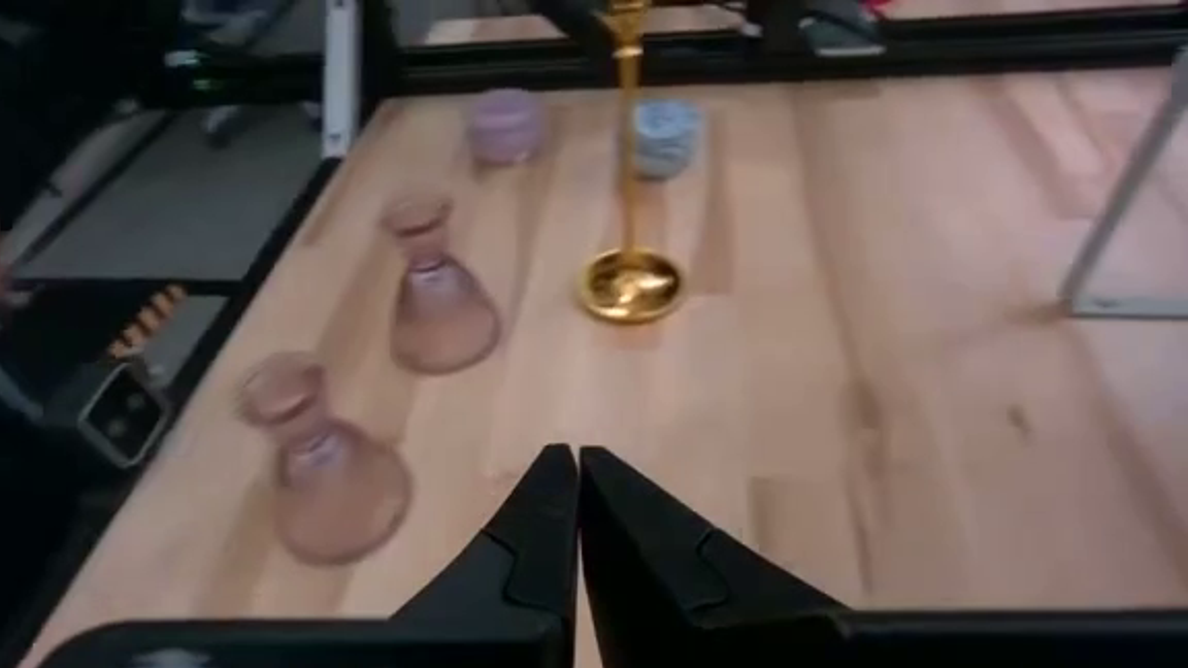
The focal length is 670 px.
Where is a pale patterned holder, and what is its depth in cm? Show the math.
Position in the image: (508, 116)
Endpoints: (467, 126), (543, 126)
Size in pixels = 543 - 467 = 76 px
Physical size: about 5.9 cm
Distance from the camera = focal length * physical size / size in pixels = 670 * 5.9 / 76 = 52.0 cm
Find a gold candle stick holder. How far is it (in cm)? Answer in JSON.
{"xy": [632, 285], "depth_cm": 41.0}
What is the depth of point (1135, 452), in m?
0.302
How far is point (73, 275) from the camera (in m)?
2.004
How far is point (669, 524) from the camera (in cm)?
7.7
